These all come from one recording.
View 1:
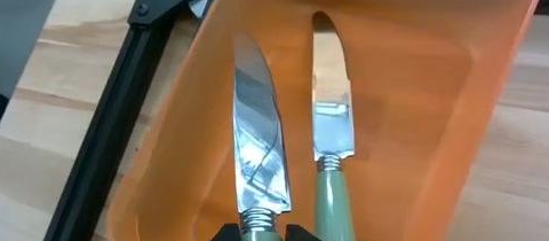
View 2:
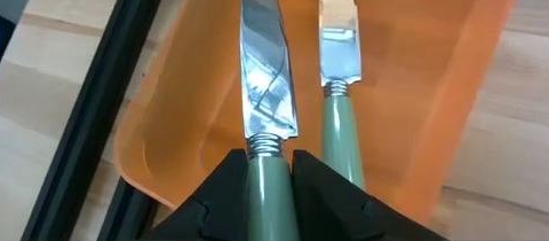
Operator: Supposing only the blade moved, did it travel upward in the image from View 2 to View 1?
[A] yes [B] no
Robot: [B] no
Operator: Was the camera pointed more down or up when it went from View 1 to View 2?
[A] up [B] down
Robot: [B] down
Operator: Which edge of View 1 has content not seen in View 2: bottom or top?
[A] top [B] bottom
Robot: [A] top
